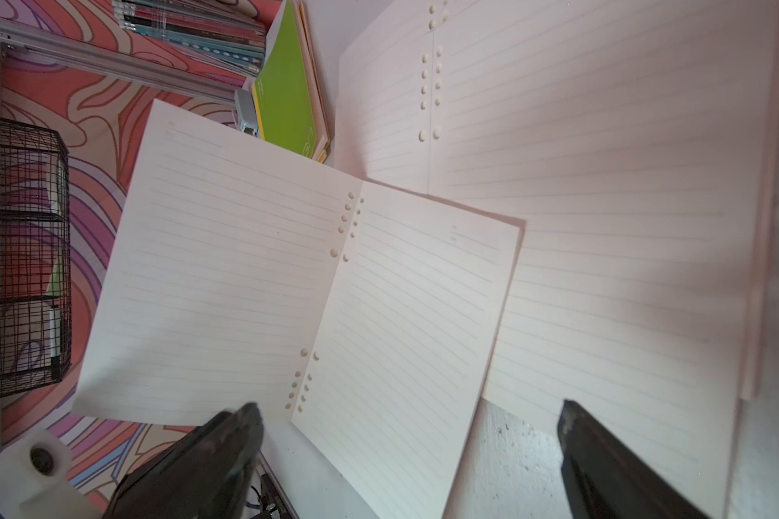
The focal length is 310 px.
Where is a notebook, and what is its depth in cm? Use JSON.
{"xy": [303, 290], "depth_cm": 28.3}
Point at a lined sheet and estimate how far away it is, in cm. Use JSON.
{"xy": [388, 400], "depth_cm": 24.7}
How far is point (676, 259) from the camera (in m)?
0.114
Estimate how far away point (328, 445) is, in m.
0.311
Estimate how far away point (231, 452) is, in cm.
8.0
